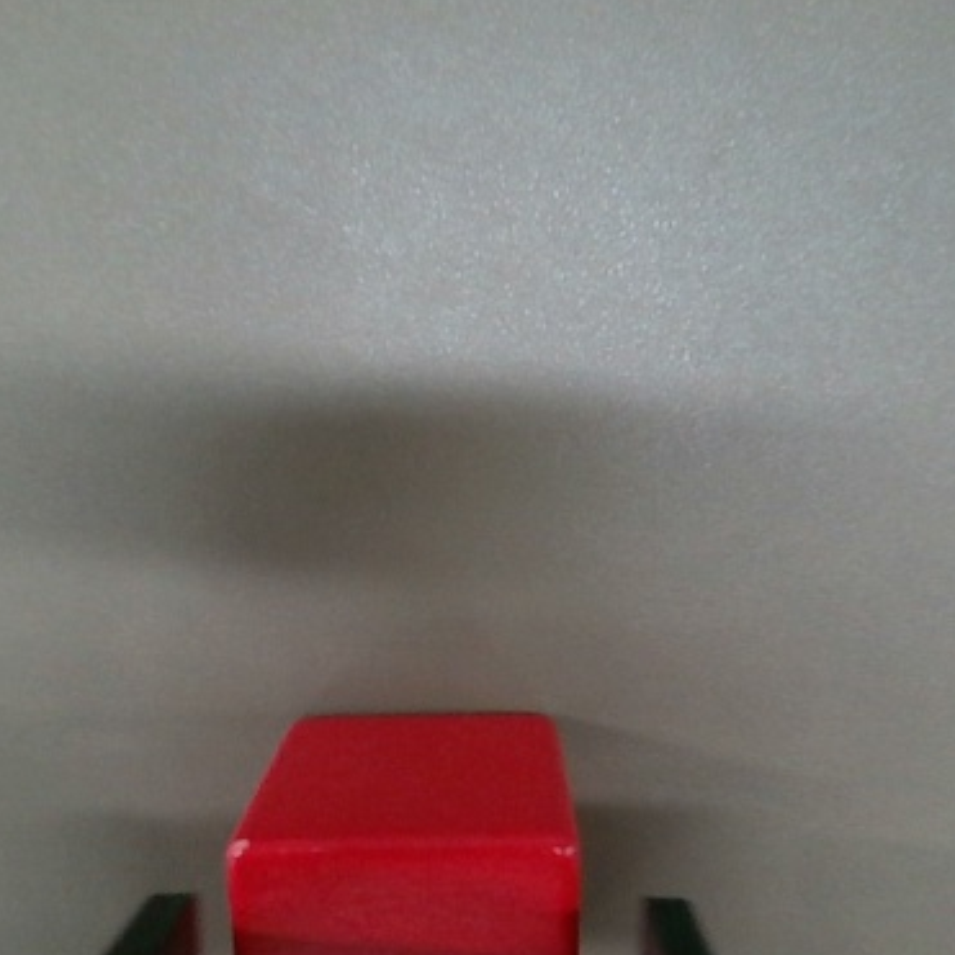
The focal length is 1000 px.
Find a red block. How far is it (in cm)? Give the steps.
Position in the image: (402, 853)
Edge pixels: (235, 926), (575, 926)
Span in the image = 575 − 235 = 340 px
True span ≈ 4.9 cm
Depth = focal length × true span ÷ span in the image = 1000 × 4.9 ÷ 340 = 14.4 cm
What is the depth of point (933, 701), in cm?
18.4
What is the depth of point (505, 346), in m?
0.171
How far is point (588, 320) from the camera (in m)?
0.170
